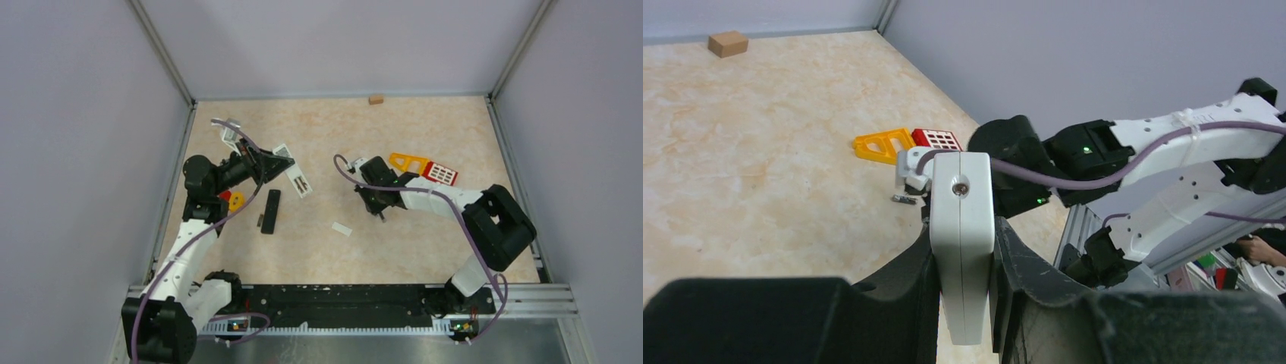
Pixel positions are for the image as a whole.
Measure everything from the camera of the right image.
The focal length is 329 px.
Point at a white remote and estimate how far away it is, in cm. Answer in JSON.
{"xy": [963, 205], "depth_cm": 10.1}
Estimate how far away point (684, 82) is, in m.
0.454
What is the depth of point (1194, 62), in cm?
67.1
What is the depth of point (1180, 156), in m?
0.365
